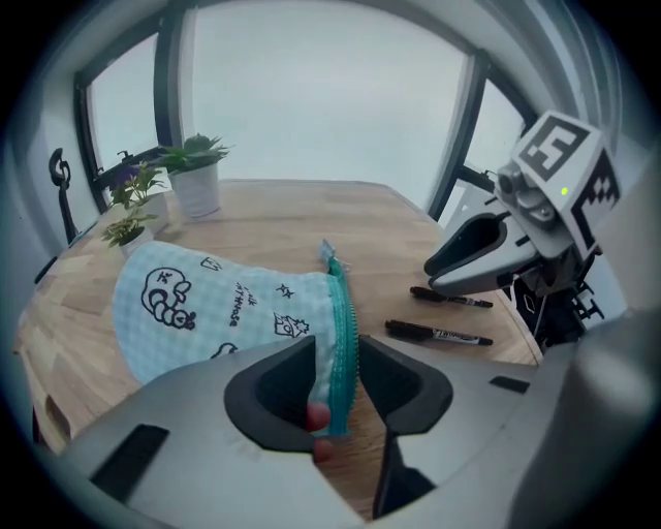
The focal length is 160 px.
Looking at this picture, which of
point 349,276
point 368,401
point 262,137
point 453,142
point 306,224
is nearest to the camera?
point 368,401

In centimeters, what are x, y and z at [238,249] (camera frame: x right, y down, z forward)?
(-13.7, -1.9, 20.2)

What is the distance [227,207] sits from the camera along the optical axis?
0.988 ft

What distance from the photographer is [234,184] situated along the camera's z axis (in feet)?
1.399

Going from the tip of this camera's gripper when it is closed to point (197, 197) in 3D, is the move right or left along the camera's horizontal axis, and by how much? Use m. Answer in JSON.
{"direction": "left", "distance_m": 0.271}

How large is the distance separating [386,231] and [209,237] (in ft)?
1.025

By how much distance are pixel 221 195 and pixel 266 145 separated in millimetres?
547

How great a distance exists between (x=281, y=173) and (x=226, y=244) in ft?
2.527

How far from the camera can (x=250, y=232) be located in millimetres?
234

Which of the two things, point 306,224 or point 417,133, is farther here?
point 417,133

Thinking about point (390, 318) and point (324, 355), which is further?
point (390, 318)

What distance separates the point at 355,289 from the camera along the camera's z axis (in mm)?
173

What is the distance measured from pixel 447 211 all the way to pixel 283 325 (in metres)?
1.365

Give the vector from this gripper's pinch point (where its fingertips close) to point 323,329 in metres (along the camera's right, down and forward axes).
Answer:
(-0.016, 0.002, 0.014)

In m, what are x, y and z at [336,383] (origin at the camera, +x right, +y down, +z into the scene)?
(0.002, 0.094, 0.103)

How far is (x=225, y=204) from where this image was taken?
312 mm

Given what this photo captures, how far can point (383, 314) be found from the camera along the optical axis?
0.152 metres

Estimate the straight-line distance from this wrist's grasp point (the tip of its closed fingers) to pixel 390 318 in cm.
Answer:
6.4

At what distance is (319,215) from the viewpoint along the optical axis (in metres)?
0.297

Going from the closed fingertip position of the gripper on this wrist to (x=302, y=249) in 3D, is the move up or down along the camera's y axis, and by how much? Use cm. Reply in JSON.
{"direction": "up", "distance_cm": 7.2}

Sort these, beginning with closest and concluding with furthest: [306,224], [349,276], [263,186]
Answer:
[349,276] < [306,224] < [263,186]

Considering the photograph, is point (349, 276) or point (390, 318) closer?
point (390, 318)

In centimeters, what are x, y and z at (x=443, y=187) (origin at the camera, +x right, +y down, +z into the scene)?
(76.5, -52.3, 89.5)

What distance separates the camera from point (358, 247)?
23.2cm

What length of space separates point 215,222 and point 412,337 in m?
0.356

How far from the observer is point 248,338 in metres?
0.105

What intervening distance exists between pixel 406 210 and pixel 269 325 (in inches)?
16.35
